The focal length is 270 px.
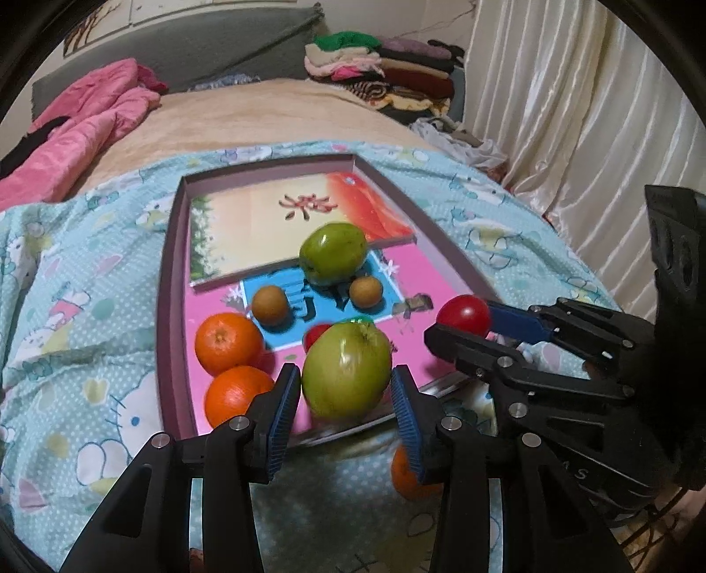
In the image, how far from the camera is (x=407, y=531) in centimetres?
11.0

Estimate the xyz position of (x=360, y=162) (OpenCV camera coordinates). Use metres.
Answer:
(0.017, -0.180, 0.320)

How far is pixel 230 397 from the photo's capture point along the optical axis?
107mm

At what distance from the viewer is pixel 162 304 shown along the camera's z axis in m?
0.151

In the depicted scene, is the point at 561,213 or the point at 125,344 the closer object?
the point at 125,344

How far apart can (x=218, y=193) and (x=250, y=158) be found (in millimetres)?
118

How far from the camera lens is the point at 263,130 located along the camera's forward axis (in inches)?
18.26

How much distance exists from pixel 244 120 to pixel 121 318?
0.586 meters

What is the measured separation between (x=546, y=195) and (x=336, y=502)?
153.2 centimetres

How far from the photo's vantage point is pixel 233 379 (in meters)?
0.113

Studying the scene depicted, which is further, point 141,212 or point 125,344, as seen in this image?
point 141,212

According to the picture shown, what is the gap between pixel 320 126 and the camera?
1.694 ft

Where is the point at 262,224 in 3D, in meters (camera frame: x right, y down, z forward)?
(-0.078, -0.070, 0.233)

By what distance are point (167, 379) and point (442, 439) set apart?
0.462ft

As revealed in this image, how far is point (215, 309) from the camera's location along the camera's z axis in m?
0.181

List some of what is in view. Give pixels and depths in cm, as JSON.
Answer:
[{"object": "matt cardboard tray", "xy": [170, 282], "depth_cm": 17.3}]

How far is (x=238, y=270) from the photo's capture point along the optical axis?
0.645ft

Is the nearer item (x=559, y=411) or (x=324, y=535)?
(x=559, y=411)
